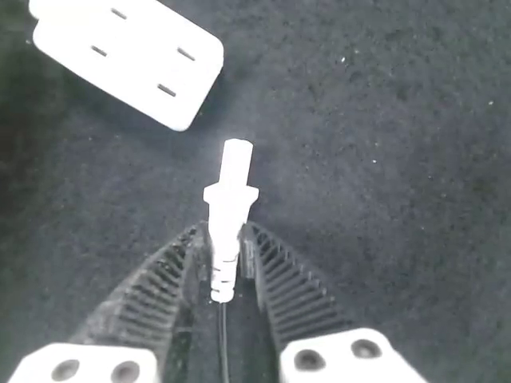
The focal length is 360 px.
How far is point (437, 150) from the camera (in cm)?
13.0
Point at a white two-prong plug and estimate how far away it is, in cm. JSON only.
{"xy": [232, 183], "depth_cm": 11.3}
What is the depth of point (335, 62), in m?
0.12
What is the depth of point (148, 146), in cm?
12.3
